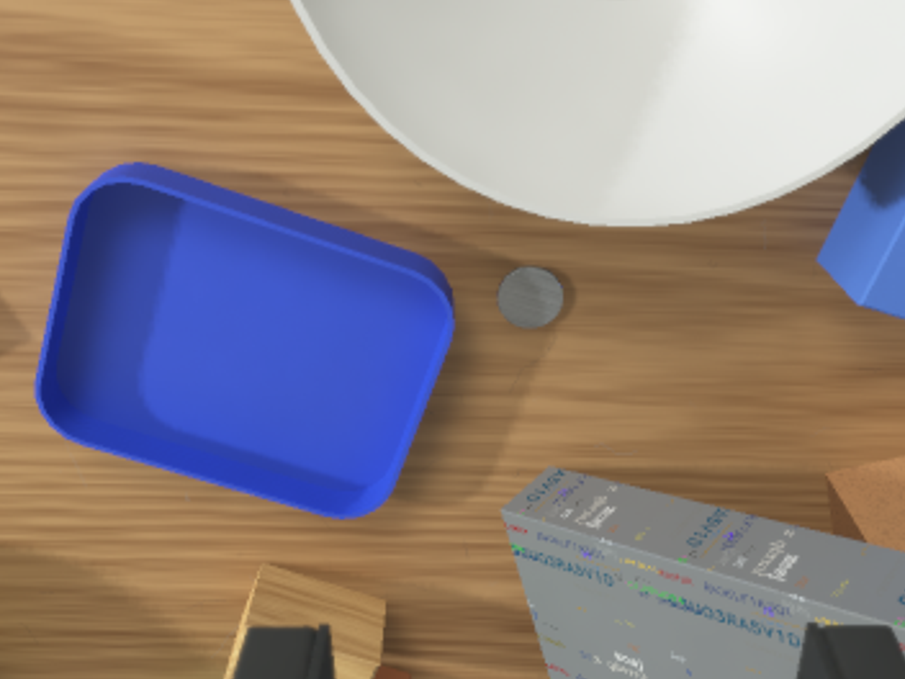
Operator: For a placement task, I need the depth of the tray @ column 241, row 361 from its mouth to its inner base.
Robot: 0.5 in
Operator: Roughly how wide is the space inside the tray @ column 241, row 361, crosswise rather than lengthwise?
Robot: 3.4 in
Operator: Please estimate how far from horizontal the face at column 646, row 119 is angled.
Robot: 42°
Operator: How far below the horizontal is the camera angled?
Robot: 66°
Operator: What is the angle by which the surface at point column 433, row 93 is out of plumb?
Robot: 38°
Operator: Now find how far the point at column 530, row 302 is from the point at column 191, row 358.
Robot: 4.2 in
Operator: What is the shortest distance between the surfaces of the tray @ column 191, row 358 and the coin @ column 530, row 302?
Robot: 0.5 in
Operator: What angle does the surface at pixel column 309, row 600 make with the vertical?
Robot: 0°
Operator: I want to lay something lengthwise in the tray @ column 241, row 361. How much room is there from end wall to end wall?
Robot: 4.3 in
